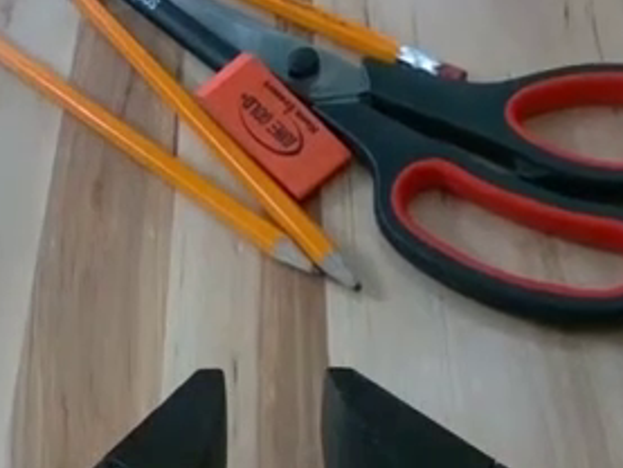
Swinging the camera to the right, is the scissors @ 432,129 lost from view later or earlier than the middle of the current shot?
[A] later
[B] earlier
A

To widen the gap between the scissors @ 432,129 and the orange eraser @ 268,120 by moving only the orange eraser @ 268,120, should it be shoved right or left in the image?
[A] right
[B] left
B

